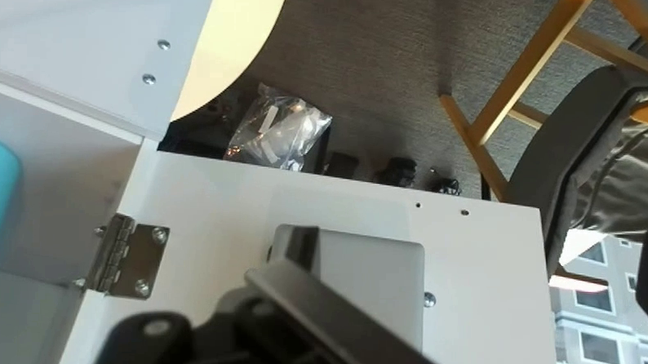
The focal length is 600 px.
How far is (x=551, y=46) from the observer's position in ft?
5.590

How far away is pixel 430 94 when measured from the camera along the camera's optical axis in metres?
2.212

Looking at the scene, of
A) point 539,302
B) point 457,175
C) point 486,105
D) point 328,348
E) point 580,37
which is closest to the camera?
point 328,348

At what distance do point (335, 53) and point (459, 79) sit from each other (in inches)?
17.93

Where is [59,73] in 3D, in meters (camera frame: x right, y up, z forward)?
(-0.156, 0.064, 0.365)

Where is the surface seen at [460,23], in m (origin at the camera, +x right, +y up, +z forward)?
(0.442, 0.513, 1.895)

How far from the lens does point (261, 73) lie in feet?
7.393

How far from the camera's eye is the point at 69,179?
0.399 m

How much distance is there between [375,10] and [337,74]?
34.9cm

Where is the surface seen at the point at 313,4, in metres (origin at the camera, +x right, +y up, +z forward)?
(-0.031, 0.574, 1.927)

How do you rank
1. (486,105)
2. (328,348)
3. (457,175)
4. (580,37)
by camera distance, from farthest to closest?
1. (457,175)
2. (486,105)
3. (580,37)
4. (328,348)

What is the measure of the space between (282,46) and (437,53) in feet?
1.784

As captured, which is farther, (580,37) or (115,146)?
(580,37)

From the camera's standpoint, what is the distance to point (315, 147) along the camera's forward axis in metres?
2.447

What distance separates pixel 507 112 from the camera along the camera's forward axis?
6.440 feet

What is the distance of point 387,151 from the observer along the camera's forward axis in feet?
8.355

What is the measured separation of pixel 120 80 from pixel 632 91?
3.624 ft

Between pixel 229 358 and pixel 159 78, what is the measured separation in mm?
320

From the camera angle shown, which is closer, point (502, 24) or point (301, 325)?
point (301, 325)

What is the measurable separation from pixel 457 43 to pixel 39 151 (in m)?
1.773

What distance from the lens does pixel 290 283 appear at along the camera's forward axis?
4.68 inches

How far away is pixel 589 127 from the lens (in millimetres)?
1235

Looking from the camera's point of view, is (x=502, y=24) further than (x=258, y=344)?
Yes
